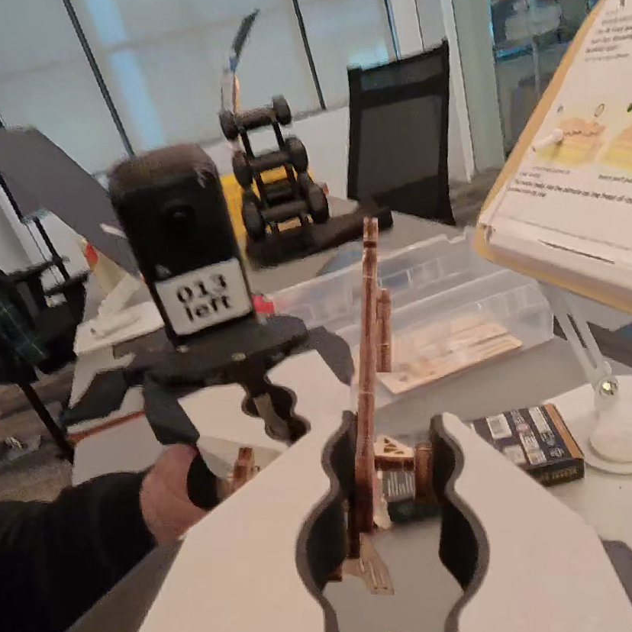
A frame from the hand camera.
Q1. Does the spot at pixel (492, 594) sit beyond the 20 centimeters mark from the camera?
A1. No.

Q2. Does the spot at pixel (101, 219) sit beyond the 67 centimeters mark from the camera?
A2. Yes.

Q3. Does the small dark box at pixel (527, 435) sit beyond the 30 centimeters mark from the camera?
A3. Yes.

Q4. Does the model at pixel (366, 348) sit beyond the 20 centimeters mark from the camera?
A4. No.

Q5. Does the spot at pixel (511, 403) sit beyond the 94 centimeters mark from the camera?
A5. No.

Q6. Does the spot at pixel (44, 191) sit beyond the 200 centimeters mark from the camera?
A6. No.

